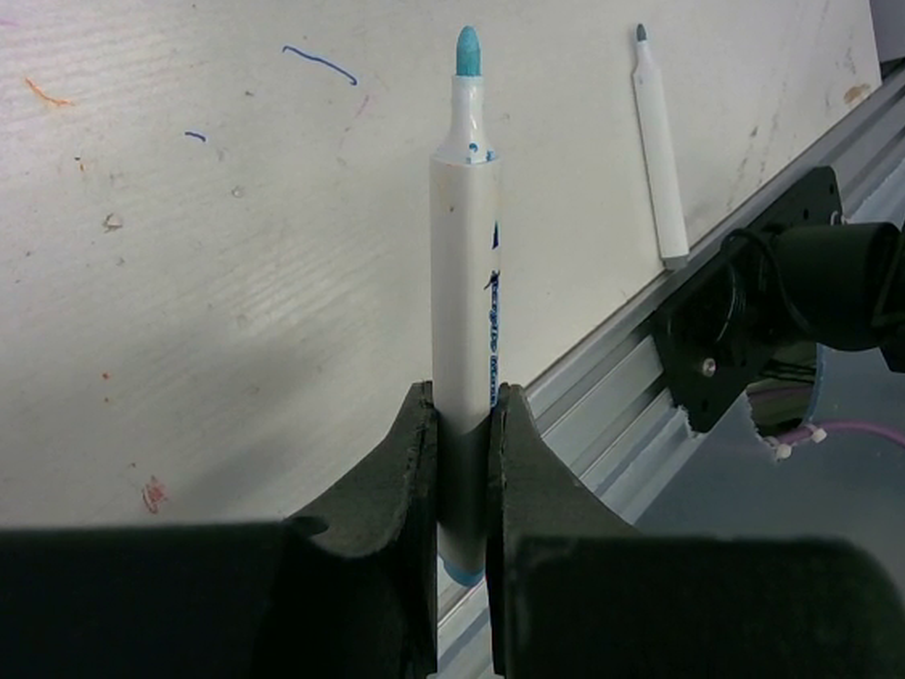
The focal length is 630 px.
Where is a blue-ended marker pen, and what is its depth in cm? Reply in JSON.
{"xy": [463, 164], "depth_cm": 10.1}
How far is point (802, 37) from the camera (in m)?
0.393
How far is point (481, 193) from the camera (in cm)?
10.4
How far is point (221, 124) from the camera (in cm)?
17.1
